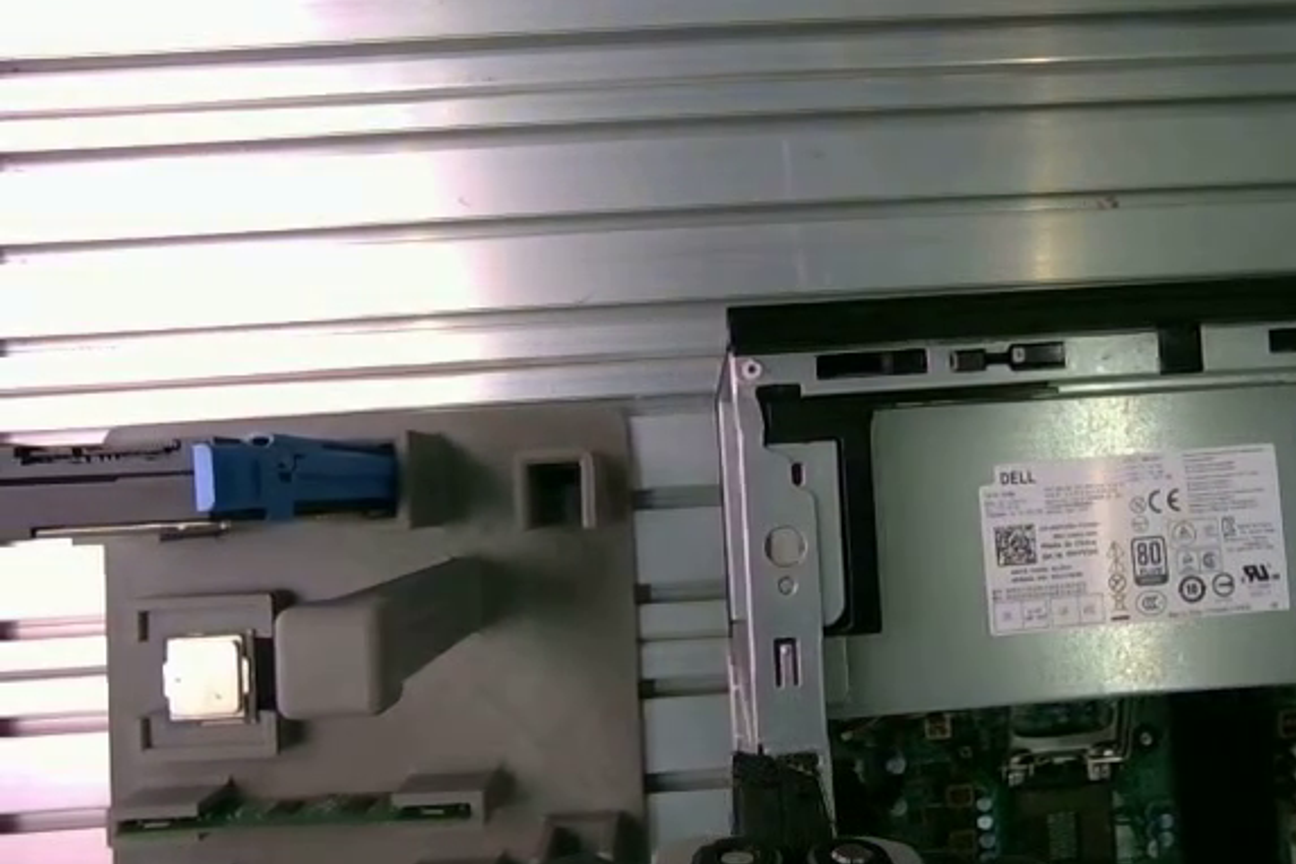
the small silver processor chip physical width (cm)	3.4
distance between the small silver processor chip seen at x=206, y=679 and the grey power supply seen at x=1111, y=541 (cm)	33.5
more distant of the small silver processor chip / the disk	small silver processor chip
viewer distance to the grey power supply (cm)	22.3
